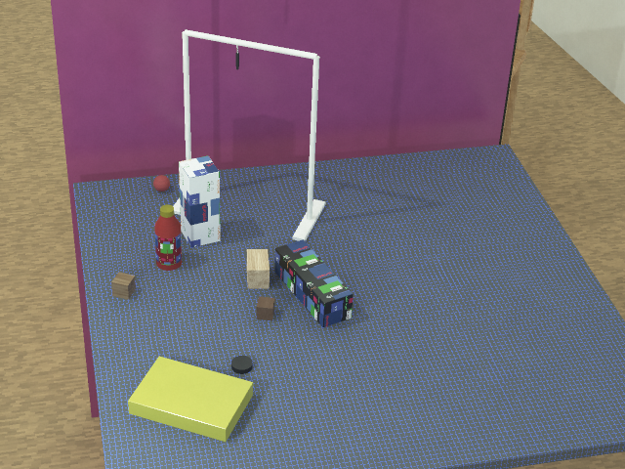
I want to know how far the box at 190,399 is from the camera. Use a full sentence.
The photo places the box at 190,399 at a depth of 2.28 metres.

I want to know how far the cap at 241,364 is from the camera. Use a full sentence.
The photo places the cap at 241,364 at a depth of 2.40 metres.

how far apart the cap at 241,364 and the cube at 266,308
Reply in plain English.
Straight-line distance, the cap at 241,364 to the cube at 266,308: 0.16 metres.

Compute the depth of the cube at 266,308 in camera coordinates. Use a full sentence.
In this image, the depth of the cube at 266,308 is roughly 2.51 metres.

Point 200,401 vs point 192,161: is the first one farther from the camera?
No

